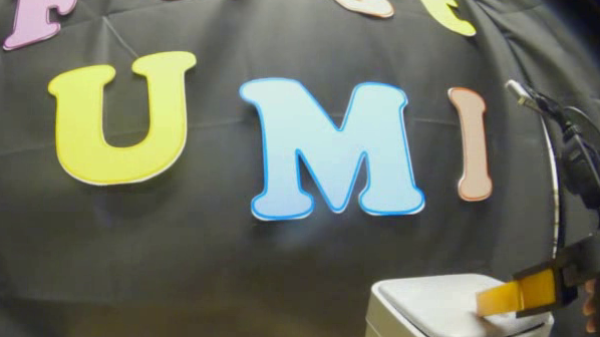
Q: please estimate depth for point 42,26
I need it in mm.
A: 567 mm
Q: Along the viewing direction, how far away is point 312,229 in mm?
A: 660 mm
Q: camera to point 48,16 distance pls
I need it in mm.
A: 569 mm
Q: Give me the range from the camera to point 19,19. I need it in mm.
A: 552 mm
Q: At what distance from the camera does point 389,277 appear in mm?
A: 697 mm
